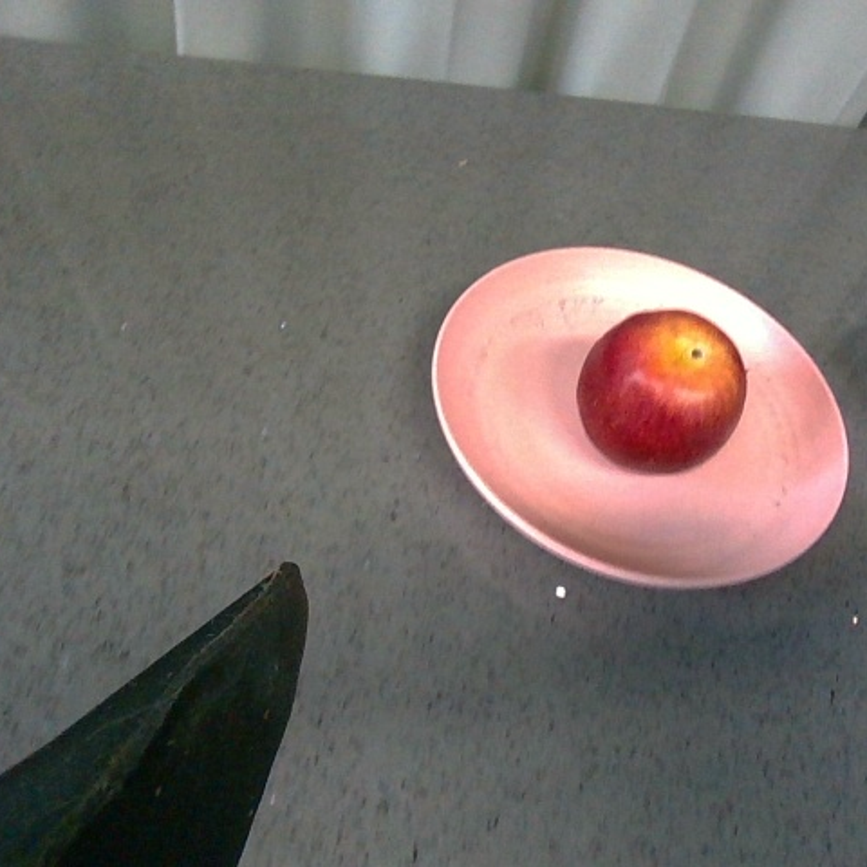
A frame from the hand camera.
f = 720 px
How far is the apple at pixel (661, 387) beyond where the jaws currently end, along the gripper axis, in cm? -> Around 21 cm.
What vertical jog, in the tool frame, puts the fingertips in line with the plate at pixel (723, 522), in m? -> 0.14 m down.
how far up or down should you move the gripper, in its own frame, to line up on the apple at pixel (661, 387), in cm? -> 7 cm down.
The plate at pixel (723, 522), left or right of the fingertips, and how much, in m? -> 0.09 m to the right.
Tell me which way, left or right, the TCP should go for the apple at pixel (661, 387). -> Right.
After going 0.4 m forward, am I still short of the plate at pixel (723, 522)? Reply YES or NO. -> NO.
